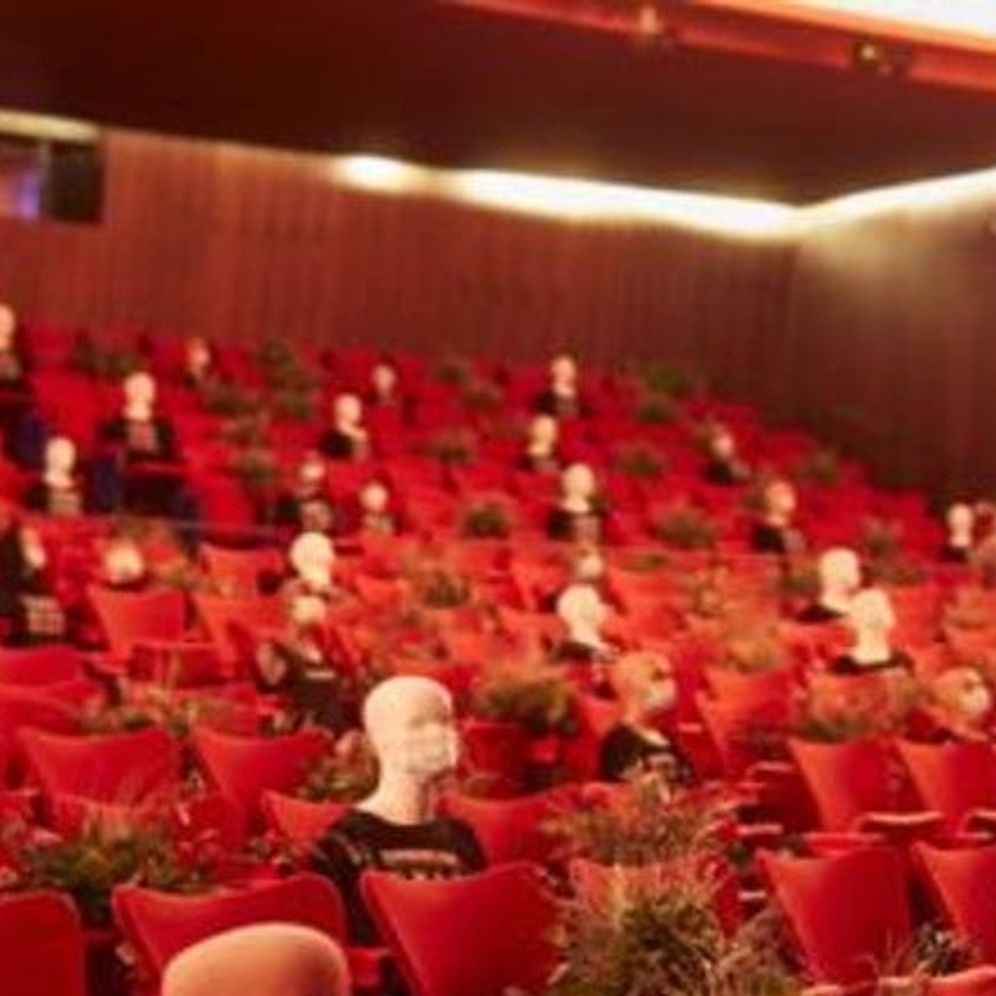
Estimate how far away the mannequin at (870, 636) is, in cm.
882.8
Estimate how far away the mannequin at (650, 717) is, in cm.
680.5
